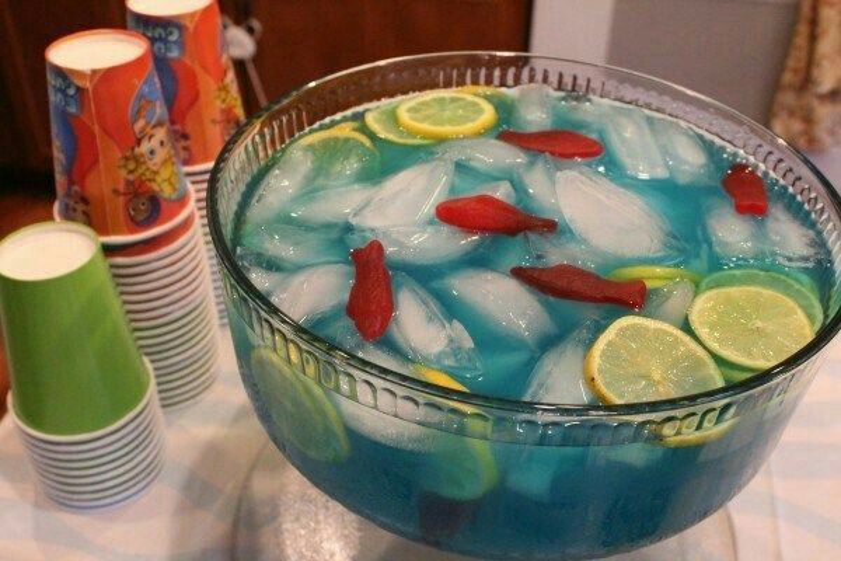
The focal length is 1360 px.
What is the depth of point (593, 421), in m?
0.517
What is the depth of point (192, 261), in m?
0.722
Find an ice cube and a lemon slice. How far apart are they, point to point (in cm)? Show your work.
Ice cube: at (419, 243), depth ~ 62.8 cm
Lemon slice: at (648, 362), depth ~ 56.3 cm
Offset across the image ~ 10.7 cm
Depth offset = 62.8 - 56.3 = 6.5 cm
Distance = sqrt(offset across the image**2 + depth offset**2) = sqrt(10.7**2 + 6.5**2) = 12.5 cm
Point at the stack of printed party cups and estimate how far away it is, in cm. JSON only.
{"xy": [133, 201], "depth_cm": 69.1}
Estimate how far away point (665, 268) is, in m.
0.618
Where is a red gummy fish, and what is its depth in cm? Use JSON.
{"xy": [582, 285], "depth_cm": 59.5}
